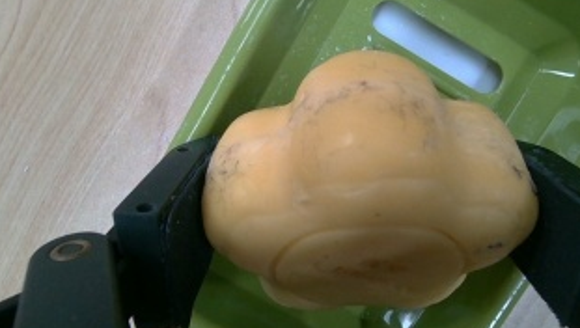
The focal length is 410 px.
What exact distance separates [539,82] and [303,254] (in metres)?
0.088

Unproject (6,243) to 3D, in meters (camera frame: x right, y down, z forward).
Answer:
(-0.095, 0.026, 0.141)

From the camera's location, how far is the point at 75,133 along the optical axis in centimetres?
13.5

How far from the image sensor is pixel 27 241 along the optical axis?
0.141 metres

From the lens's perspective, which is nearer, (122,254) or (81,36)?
(122,254)

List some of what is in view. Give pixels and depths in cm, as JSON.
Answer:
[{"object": "orange lobed soap bar", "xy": [368, 191], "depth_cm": 5.4}, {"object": "green soap dish", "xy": [573, 38], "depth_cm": 9.9}]

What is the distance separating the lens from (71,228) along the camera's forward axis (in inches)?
5.47

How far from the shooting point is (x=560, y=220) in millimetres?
63

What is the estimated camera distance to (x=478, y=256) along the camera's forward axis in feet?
0.208

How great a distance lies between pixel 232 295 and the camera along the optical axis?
10.8 cm

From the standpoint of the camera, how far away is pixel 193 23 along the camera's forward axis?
129mm

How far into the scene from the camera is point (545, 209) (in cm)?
6.7

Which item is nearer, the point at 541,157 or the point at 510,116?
the point at 541,157

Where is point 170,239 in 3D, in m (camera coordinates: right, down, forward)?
(-0.018, 0.012, 0.064)

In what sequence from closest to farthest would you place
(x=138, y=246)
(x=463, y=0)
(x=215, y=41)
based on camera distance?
1. (x=138, y=246)
2. (x=463, y=0)
3. (x=215, y=41)

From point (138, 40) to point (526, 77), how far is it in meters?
0.117

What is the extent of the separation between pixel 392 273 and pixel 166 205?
0.122ft

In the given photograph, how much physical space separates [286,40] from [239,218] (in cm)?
5.8
